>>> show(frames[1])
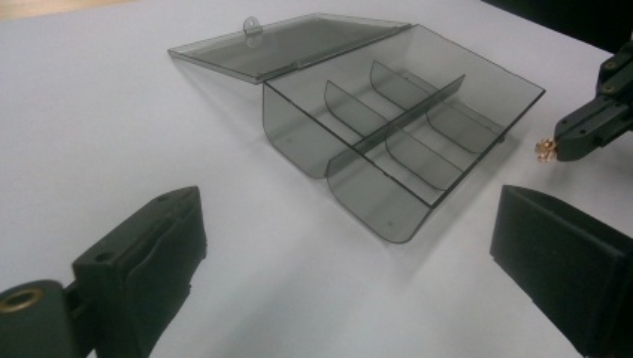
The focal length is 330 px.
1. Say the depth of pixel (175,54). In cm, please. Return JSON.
{"estimate_cm": 27.2}
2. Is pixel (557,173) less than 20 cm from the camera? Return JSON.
{"estimate": false}
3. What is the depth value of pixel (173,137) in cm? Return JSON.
{"estimate_cm": 21.4}
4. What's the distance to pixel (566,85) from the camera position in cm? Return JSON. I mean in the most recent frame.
{"estimate_cm": 36.6}
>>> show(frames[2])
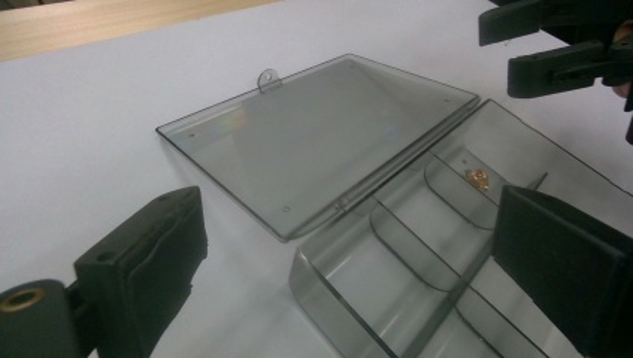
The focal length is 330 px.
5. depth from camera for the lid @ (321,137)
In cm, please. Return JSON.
{"estimate_cm": 23.2}
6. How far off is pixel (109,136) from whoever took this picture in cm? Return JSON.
{"estimate_cm": 19.6}
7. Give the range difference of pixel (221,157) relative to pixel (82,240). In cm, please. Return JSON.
{"estimate_cm": 4.6}
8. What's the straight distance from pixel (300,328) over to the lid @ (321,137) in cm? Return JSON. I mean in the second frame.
{"estimate_cm": 12.8}
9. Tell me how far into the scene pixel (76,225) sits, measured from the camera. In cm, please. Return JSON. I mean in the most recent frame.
{"estimate_cm": 16.1}
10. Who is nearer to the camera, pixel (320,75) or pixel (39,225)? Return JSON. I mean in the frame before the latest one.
{"estimate": "pixel (39,225)"}
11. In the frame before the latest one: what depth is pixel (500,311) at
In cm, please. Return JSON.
{"estimate_cm": 17.1}
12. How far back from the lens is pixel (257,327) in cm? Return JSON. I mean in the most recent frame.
{"estimate_cm": 15.1}
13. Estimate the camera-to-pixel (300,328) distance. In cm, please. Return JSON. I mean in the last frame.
{"estimate_cm": 15.4}
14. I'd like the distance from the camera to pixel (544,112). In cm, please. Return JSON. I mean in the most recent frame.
{"estimate_cm": 31.6}
